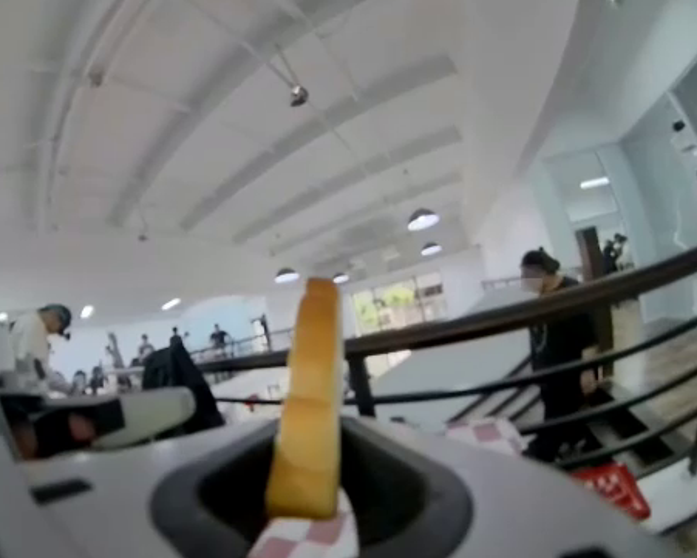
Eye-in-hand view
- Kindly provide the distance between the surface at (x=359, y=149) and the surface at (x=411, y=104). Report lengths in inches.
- Estimated: 44.1 in.
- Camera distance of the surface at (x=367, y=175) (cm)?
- It's about 430.3 cm away.
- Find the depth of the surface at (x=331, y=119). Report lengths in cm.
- Its depth is about 294.2 cm.
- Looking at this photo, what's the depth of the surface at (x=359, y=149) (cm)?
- Approximately 377.6 cm.
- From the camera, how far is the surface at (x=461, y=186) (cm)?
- Its depth is about 511.9 cm.
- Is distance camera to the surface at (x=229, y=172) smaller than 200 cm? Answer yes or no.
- no
